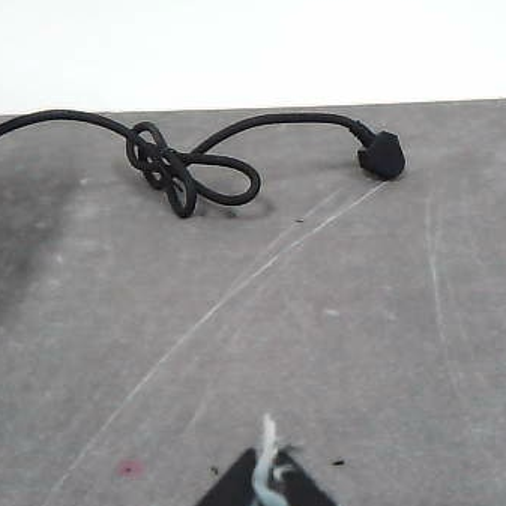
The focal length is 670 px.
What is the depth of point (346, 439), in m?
0.30
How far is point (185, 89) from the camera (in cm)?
71.2
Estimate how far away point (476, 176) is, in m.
0.55
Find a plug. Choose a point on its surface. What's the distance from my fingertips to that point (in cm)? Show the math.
Where the fingertips would meet: at (266, 464), depth ≈ 13.4 cm
Plug: at (383, 153), depth ≈ 53.5 cm
Ahead = object depth - fingertip depth = 53.5 - 13.4 = 40.1 cm
Right of the fingertips ≈ 9.2 cm
Down from the fingertips ≈ -16.8 cm
Total distance = √(ahead² + right² + down²) = √(40.1² + 9.2² + (-16.8)²) = 44.4 cm
